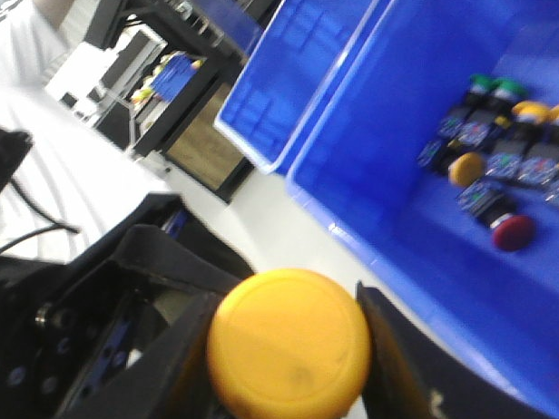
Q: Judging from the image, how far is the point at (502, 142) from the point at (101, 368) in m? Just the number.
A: 0.423
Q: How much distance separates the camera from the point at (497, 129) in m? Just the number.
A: 0.474
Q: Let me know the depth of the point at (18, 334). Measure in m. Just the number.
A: 0.151
